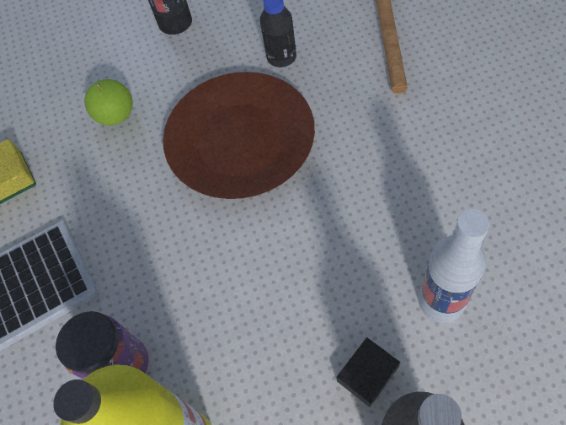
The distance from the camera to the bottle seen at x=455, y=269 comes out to 24.7 inches.
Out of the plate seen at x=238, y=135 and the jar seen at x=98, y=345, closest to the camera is the jar.
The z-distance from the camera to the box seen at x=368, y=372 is 28.2 inches.
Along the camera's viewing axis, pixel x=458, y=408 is 17.0 inches out.
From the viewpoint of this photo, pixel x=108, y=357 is 26.3 inches away.
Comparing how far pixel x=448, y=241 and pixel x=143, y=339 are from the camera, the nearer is pixel x=448, y=241.
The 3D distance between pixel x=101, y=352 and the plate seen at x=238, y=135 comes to 15.6 inches.
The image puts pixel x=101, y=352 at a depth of 26.3 inches.
